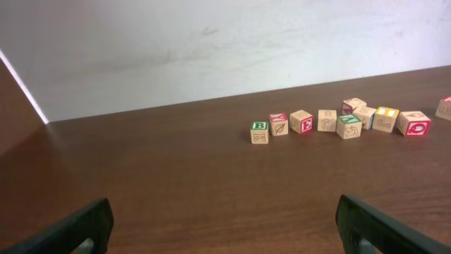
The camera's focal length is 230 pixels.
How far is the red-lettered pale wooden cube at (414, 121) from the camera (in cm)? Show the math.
Actual span ≈ 3.9 cm
Edge pixels: (414, 111), (414, 135)
Apparent span = 135 - 111 = 24 px
Distance from the camera = focal length * actual span / apparent span = 230 * 3.9 / 24 = 37.4 cm
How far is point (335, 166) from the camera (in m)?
0.340
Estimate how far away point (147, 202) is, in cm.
33.0
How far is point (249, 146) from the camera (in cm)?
41.3
